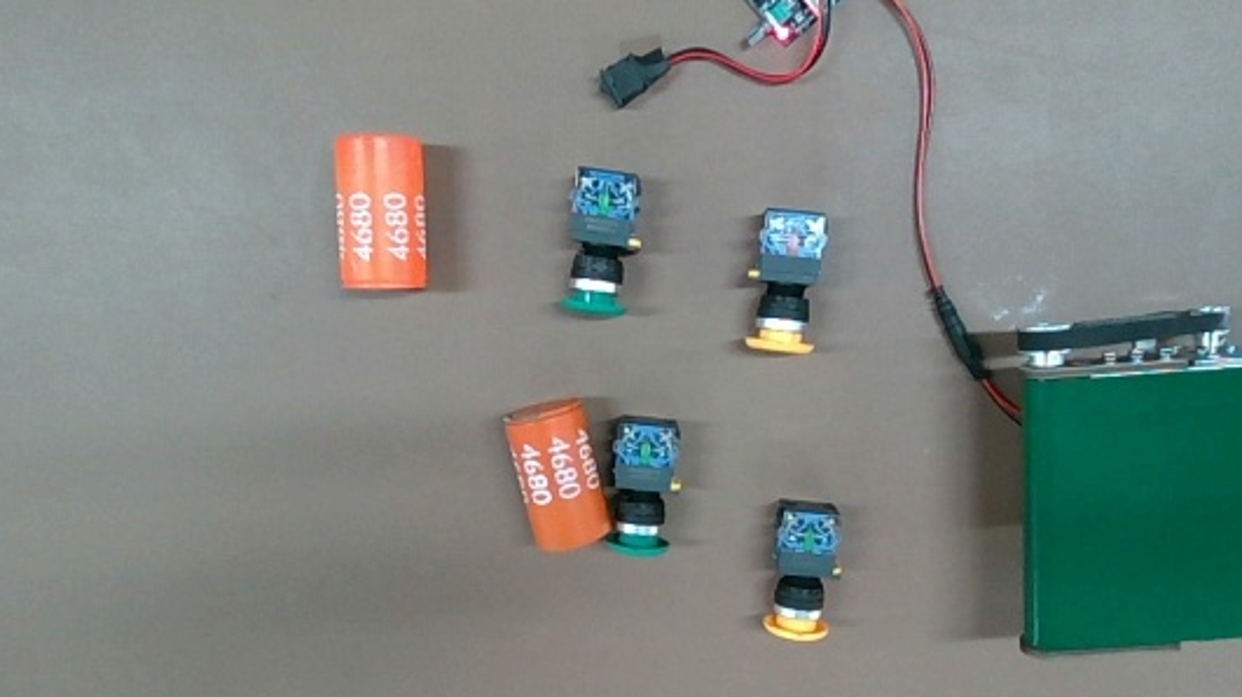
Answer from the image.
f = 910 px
Guess the length of the orange cylinder at [377, 167]. In cm, please. Just the number.
Answer: 8.1
Am I right that the orange cylinder at [377, 167] is wider than 2.7 centimeters? (Y/N)
Answer: Y
